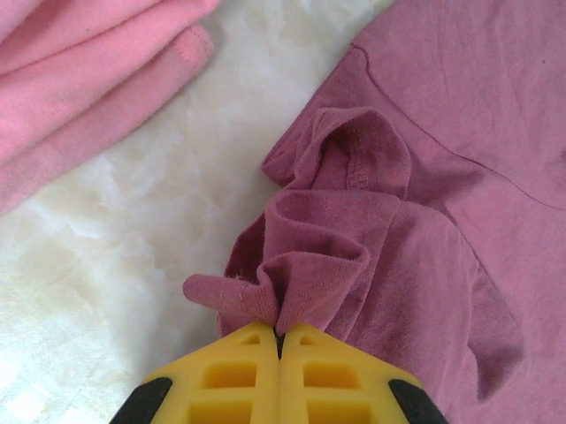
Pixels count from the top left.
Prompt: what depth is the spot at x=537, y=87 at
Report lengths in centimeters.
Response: The camera is 19 centimeters from the spot at x=537, y=87.

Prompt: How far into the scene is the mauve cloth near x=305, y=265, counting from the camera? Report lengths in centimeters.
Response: Roughly 9 centimeters.

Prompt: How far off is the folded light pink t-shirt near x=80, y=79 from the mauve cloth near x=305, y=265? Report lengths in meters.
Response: About 0.09 meters, straight-line.

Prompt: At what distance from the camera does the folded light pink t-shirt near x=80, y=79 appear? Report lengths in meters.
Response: I'd estimate 0.10 meters.

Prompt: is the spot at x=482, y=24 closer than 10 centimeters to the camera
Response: no

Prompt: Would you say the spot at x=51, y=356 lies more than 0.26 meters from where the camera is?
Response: no

